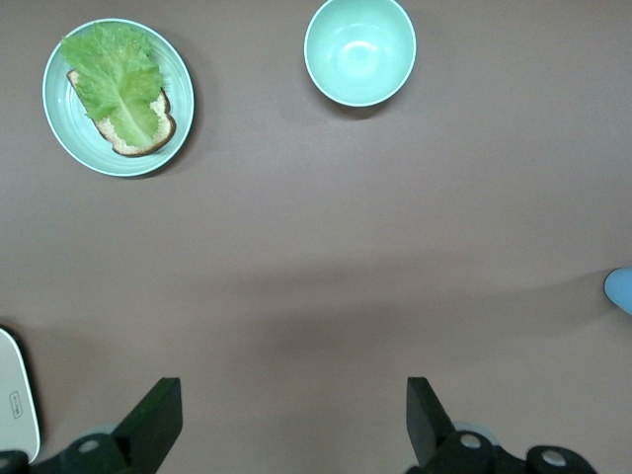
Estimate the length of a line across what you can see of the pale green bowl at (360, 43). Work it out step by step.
Actual size ≈ 13.5 cm
Edge pixels: (304, 53), (415, 53)
Size in the image = 415 - 304 = 111 px
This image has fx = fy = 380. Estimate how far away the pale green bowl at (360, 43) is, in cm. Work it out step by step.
Distance from the camera = focal length · actual size / size in the image = 380 · 13.5 / 111 = 46.2 cm
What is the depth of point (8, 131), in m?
0.527
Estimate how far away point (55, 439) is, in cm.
59.8
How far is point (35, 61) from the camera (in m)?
0.513
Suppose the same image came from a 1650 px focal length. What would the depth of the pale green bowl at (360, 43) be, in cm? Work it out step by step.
Distance from the camera = focal length · actual size / size in the image = 1650 · 13.5 / 111 = 200.7 cm
